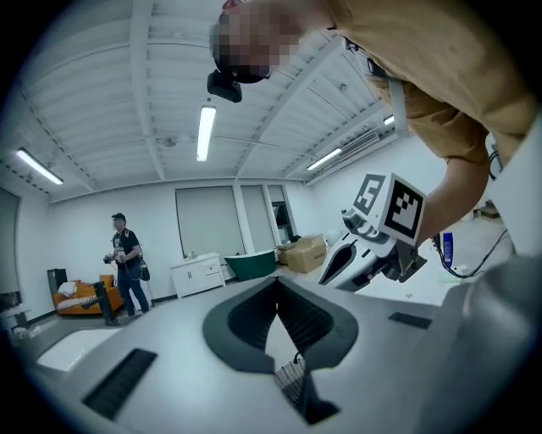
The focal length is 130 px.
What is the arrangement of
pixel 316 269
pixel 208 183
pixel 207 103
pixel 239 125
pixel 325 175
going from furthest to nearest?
pixel 325 175 > pixel 208 183 > pixel 316 269 > pixel 239 125 > pixel 207 103

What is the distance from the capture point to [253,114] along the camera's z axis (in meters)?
1.798

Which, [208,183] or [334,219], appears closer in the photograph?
[208,183]

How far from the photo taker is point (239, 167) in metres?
3.197

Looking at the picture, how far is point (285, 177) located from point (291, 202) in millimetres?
906

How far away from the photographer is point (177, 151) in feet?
6.614

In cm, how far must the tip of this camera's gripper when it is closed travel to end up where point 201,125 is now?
205.8

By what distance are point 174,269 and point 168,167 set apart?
2213 mm

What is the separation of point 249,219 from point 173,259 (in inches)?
88.57

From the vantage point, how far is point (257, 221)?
12.714ft

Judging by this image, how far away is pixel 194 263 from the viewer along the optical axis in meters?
2.233

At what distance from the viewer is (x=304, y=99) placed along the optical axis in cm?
166.6

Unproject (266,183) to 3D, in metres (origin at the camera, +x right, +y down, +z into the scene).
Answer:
(-0.265, -1.089, 4.255)

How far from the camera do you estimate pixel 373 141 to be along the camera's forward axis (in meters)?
2.654

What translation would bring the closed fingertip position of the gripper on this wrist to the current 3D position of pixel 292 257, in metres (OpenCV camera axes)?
(0.398, 0.867, 2.623)

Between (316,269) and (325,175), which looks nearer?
(316,269)

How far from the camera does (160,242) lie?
234.4 centimetres

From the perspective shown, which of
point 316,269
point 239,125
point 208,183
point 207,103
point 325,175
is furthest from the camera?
point 325,175

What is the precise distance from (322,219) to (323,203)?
0.709m

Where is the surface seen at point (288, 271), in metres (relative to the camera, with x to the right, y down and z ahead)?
(0.328, 1.301, 2.817)

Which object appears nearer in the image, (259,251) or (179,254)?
(179,254)

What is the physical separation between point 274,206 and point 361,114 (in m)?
3.572

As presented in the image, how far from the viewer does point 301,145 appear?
9.801 feet

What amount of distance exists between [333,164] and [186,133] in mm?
4259

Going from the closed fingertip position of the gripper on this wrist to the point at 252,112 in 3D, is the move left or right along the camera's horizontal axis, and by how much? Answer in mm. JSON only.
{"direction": "left", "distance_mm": 359}

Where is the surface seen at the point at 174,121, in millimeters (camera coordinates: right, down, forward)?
(-1533, -1441, 1397)

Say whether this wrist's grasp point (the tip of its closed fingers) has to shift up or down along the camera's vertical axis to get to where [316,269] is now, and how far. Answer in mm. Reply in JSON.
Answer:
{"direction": "down", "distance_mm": 1081}
